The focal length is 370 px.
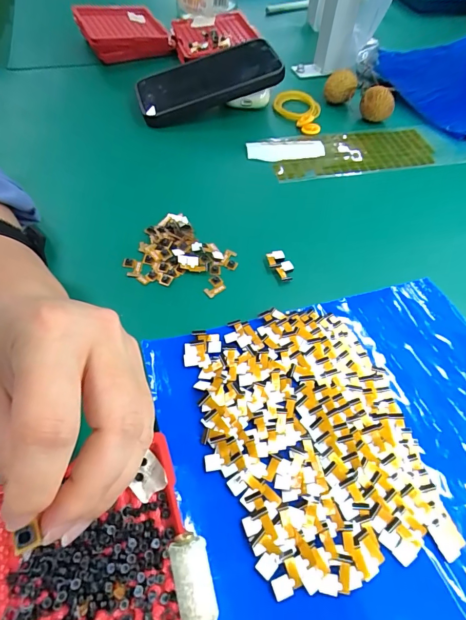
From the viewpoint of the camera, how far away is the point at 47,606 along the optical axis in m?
0.167

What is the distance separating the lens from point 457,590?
0.181 m

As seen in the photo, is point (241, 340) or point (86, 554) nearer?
point (86, 554)

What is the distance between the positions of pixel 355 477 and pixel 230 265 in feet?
0.564

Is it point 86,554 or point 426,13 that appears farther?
point 426,13

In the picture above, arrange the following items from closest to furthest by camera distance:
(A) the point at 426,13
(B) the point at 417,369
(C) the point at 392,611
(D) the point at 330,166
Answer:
(C) the point at 392,611 < (B) the point at 417,369 < (D) the point at 330,166 < (A) the point at 426,13

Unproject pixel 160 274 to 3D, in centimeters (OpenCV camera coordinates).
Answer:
(-5.5, -2.7, 28.2)

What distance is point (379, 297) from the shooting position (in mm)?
287

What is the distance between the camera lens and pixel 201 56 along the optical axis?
1.487 feet

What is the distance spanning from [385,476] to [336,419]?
0.128ft

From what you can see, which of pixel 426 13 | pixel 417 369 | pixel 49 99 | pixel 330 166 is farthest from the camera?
pixel 426 13

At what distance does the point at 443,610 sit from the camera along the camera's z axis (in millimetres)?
177

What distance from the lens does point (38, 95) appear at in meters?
0.463

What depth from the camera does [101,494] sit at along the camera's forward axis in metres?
0.129

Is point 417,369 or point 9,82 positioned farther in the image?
point 9,82

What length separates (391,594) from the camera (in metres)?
0.178

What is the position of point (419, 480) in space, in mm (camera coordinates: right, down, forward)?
(105, 96, 208)

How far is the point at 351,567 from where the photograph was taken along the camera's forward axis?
182 mm

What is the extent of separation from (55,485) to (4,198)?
21.1cm

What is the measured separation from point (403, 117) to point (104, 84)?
1.157 ft

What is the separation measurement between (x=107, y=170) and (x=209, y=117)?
0.160 meters

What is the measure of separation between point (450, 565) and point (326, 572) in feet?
0.211

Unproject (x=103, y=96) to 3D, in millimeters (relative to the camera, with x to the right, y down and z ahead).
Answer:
(-144, -240, 414)
